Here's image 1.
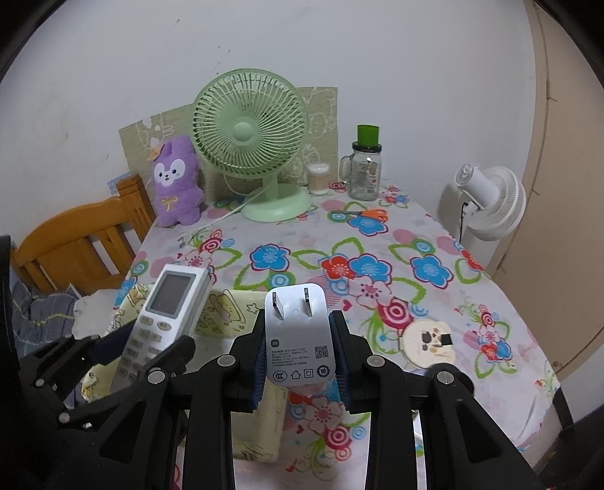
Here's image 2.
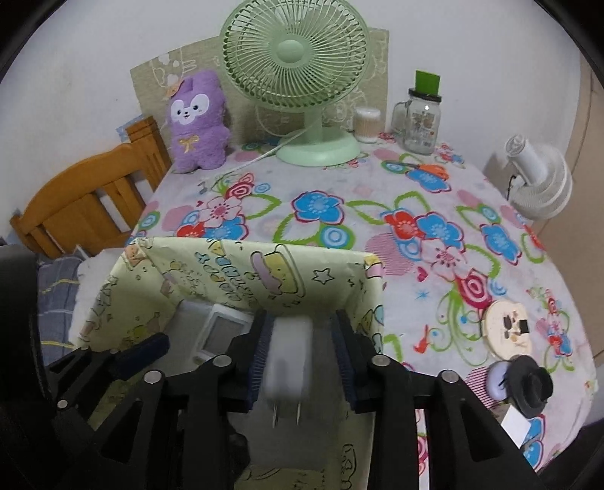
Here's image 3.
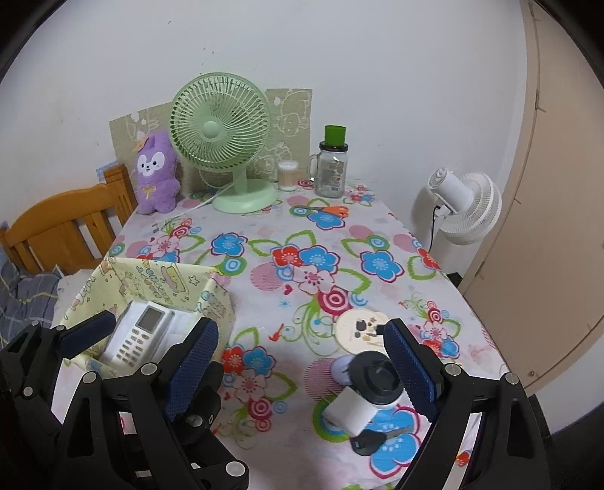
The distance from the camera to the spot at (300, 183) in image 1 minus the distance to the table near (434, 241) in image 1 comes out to 8.8 inches.
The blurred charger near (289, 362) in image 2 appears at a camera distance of 7.1 inches.
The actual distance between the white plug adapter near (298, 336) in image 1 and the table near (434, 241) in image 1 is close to 16.9 inches.
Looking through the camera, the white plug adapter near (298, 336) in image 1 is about 3.7 inches away.
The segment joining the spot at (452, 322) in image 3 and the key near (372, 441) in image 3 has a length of 8.6 inches.
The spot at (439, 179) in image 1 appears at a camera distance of 28.1 inches.
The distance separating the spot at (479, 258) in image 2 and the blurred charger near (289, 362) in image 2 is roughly 10.3 inches.
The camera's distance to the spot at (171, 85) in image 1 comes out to 15.2 inches.
